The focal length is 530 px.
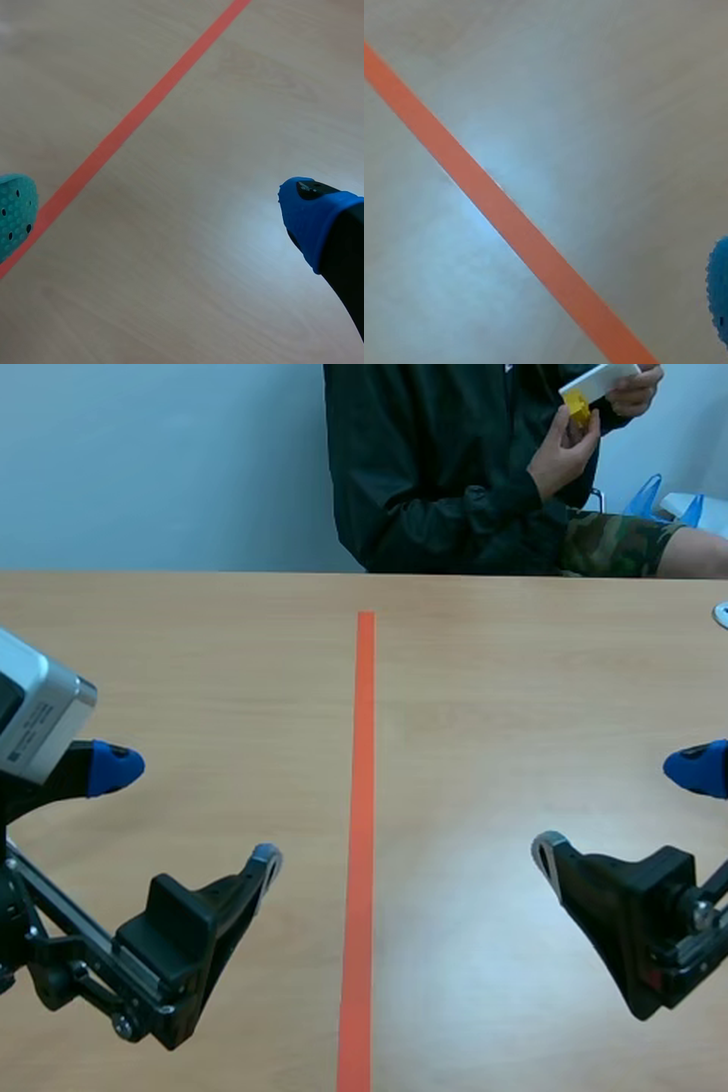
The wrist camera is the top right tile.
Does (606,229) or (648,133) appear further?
(648,133)

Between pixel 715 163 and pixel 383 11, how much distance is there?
256 mm

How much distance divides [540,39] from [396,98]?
112mm

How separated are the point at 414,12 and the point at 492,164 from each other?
149 millimetres

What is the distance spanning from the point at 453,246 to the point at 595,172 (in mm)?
98

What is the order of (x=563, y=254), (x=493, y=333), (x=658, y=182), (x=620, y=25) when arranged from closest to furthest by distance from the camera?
(x=493, y=333) < (x=563, y=254) < (x=658, y=182) < (x=620, y=25)

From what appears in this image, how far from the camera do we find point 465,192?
311 mm

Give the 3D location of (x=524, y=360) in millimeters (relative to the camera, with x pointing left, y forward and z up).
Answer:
(11, 259, -89)

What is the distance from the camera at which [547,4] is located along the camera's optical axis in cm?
40.8

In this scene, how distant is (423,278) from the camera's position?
0.911 ft

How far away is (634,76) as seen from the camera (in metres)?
0.374

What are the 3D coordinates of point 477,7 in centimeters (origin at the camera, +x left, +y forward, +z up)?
(5.2, 40.2, 12.9)

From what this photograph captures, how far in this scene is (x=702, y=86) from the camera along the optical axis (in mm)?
374

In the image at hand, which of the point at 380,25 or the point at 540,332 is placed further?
the point at 380,25

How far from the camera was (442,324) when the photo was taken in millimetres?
265

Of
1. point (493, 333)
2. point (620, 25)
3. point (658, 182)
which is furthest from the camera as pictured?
point (620, 25)

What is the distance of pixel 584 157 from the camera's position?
33.3 cm

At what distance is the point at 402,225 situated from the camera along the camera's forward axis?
11.59 inches

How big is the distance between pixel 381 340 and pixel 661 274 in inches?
6.00

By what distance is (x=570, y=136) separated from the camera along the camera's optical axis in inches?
13.44

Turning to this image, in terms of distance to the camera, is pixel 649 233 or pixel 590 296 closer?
pixel 590 296

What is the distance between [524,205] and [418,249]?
6.7 centimetres

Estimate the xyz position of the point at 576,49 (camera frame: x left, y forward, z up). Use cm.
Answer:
(-2.0, 38.5, 9.2)
